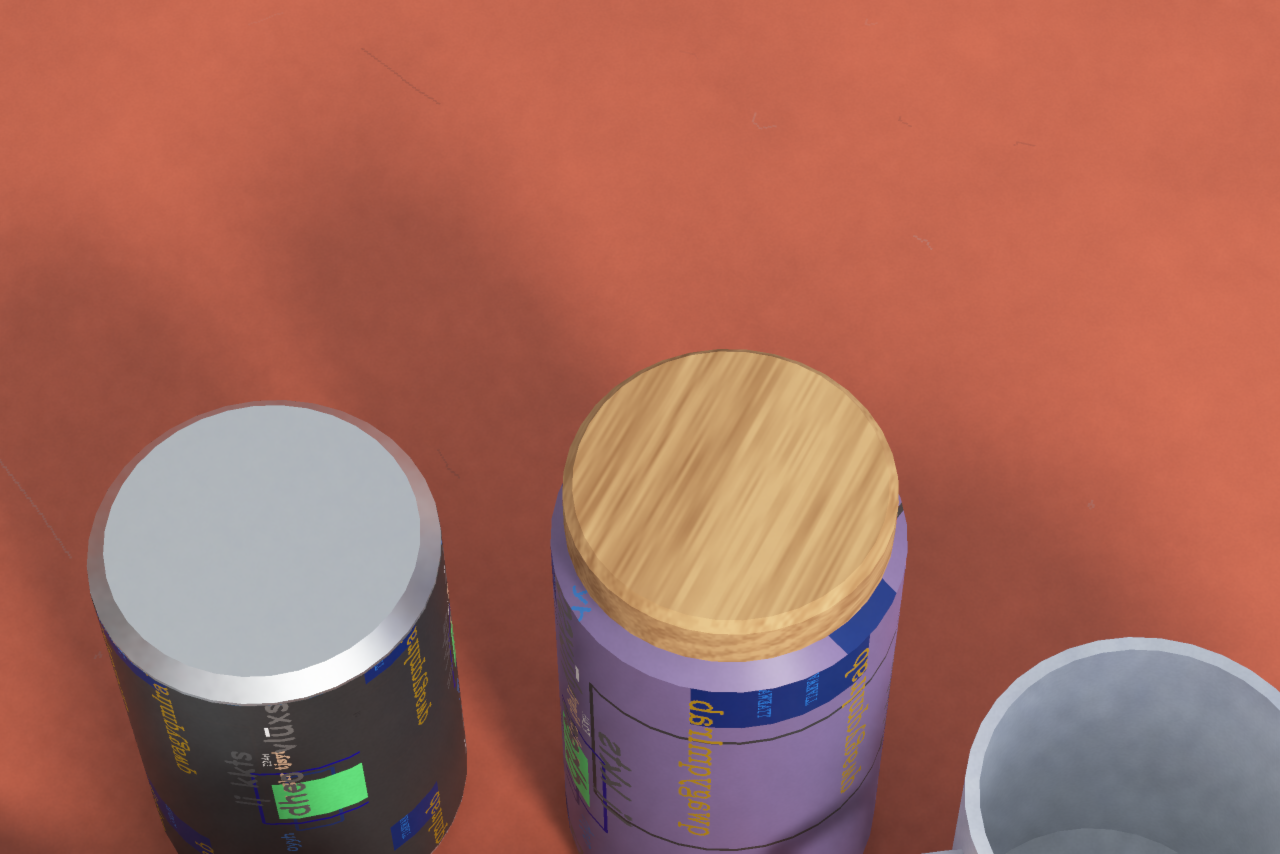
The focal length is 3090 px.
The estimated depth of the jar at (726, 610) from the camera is 59.3 cm.
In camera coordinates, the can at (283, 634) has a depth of 63.1 cm.
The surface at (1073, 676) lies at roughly 65.5 cm from the camera.
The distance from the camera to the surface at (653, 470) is 61.1 cm.
